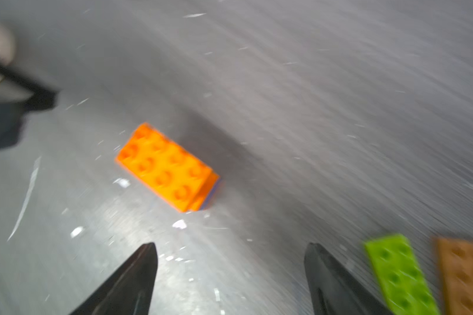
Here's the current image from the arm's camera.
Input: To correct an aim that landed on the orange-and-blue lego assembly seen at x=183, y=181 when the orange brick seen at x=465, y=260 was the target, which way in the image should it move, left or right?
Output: right
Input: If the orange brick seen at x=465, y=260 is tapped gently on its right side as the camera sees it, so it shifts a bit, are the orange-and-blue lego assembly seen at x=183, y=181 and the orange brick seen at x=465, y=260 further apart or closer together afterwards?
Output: closer together
